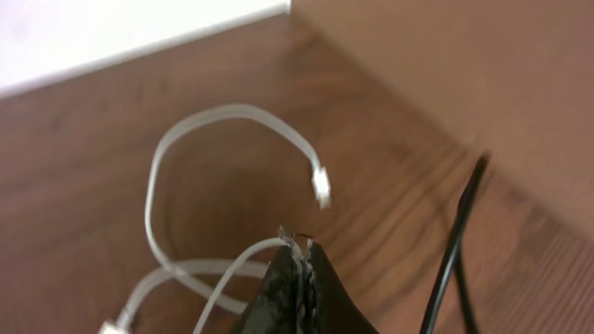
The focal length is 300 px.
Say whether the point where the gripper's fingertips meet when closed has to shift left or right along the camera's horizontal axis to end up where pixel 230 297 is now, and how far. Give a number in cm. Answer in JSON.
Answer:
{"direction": "left", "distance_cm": 3.7}

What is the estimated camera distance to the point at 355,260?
0.195 meters

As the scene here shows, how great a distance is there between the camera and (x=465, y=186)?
23.8 centimetres

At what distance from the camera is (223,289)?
6.97 inches

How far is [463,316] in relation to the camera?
181 millimetres

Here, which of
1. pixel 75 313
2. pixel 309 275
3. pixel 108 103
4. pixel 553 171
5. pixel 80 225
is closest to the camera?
pixel 309 275

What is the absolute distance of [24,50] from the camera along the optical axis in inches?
9.24

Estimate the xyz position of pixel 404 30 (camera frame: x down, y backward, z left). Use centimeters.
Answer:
(-11.8, -26.0, -9.5)

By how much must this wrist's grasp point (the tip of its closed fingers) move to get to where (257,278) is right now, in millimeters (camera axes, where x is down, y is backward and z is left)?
(34, -88, 22)

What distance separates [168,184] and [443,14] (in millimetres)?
241

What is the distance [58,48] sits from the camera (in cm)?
24.8

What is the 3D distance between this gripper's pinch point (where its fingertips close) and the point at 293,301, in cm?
3.2

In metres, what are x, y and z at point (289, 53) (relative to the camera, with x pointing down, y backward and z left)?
(-0.118, -0.318, 0.005)

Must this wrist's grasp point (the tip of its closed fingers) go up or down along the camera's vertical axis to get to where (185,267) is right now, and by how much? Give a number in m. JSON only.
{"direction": "down", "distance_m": 0.027}

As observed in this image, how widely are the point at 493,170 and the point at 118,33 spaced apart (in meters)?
0.349

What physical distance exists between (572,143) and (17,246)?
36.1 centimetres

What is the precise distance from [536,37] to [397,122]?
0.111 meters

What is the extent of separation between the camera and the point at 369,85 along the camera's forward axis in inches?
11.81

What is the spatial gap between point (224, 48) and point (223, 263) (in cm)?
22.2

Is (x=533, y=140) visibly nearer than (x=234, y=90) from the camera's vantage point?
Yes

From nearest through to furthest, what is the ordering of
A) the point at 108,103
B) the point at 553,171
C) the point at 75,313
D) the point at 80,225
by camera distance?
the point at 75,313 < the point at 80,225 < the point at 553,171 < the point at 108,103

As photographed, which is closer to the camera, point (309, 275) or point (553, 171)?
point (309, 275)

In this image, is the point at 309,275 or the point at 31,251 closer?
the point at 309,275

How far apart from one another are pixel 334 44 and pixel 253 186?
0.665ft

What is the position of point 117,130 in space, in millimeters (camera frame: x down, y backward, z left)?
(-28, -237, 140)

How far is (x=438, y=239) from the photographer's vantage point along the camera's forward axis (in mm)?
209

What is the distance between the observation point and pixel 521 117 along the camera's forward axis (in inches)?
8.61
